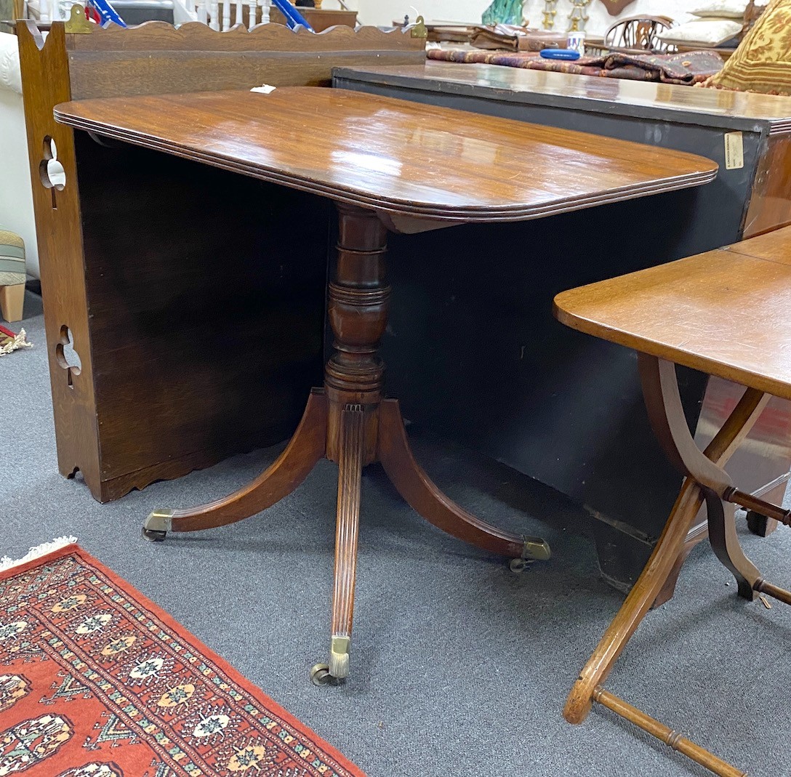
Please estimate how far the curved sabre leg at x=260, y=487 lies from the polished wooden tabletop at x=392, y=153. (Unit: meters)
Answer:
0.83
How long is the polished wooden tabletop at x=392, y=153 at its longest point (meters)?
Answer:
1.15
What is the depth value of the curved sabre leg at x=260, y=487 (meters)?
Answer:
2.78
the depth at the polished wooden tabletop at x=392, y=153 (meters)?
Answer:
2.30
